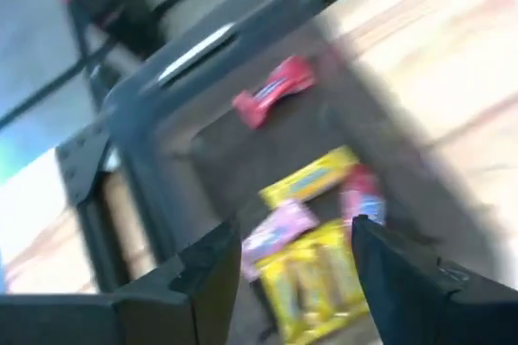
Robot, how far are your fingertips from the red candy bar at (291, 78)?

about 14.4 centimeters

